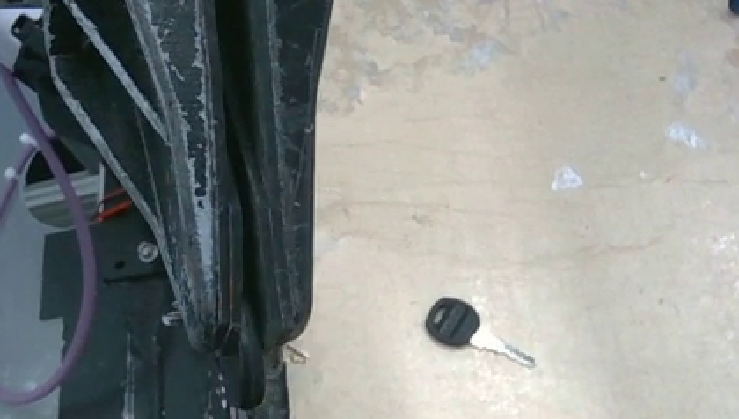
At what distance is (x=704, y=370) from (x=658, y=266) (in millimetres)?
61

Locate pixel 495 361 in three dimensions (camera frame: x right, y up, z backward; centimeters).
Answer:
(6.8, -8.4, -42.5)

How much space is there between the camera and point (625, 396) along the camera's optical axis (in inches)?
15.95

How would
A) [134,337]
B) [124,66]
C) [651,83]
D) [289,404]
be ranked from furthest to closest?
[651,83] → [134,337] → [289,404] → [124,66]

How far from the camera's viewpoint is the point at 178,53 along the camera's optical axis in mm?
119

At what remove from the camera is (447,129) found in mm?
507

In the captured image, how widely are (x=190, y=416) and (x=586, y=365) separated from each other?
0.735 ft

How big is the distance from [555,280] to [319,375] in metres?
0.14

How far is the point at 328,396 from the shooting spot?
0.43 m

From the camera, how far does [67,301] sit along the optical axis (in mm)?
481

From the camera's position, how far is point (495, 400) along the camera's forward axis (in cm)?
41.4

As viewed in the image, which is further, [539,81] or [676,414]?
[539,81]

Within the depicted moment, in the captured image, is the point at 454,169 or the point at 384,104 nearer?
the point at 454,169

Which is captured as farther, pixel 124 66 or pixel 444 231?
pixel 444 231

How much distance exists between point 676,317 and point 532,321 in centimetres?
7.3

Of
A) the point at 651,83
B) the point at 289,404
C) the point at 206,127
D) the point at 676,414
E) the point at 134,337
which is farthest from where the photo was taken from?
the point at 651,83

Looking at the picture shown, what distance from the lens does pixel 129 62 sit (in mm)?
144

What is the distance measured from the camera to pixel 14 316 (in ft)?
1.59

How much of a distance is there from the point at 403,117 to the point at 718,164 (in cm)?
18.6

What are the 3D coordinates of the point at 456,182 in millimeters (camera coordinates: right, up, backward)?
(52, 16, -487)

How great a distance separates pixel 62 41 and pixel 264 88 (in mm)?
59

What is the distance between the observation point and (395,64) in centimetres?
54.1

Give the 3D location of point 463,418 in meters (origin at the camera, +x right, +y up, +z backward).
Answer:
(0.050, -0.113, -0.413)
